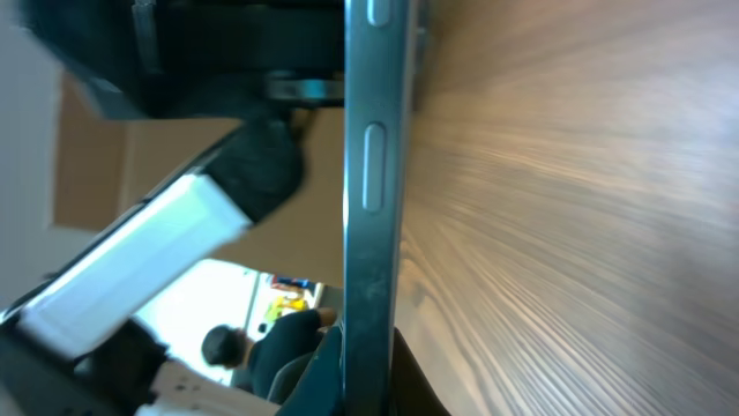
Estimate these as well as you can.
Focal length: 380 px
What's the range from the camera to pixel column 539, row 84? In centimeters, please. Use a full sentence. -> Pixel column 539, row 84 has a depth from the camera of 45.2cm.
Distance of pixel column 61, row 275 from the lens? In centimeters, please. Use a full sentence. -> Pixel column 61, row 275 lies at roughly 27.1cm from the camera.
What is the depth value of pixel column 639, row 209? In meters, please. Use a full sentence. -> Relative to the camera, pixel column 639, row 209 sits at a depth of 0.295m.
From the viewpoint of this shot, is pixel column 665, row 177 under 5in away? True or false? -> false
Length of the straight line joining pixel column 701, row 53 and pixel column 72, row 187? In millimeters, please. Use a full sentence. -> The straight-line distance between pixel column 701, row 53 and pixel column 72, row 187 is 1079mm.
